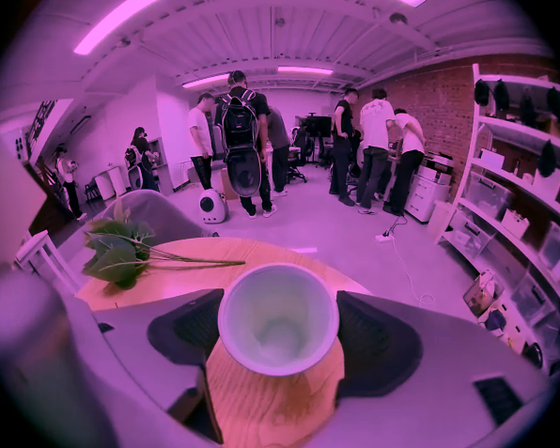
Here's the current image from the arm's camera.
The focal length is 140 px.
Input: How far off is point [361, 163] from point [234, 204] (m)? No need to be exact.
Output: 2.2
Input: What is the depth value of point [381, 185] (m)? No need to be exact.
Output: 2.2
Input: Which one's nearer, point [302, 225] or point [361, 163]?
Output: point [302, 225]
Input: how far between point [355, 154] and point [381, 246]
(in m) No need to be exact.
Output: 1.8
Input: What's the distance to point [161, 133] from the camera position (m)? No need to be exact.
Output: 2.2
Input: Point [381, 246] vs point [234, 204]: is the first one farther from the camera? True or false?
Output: false
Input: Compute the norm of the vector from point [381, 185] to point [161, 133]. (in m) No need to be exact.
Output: 4.6
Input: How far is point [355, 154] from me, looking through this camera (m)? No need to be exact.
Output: 2.2
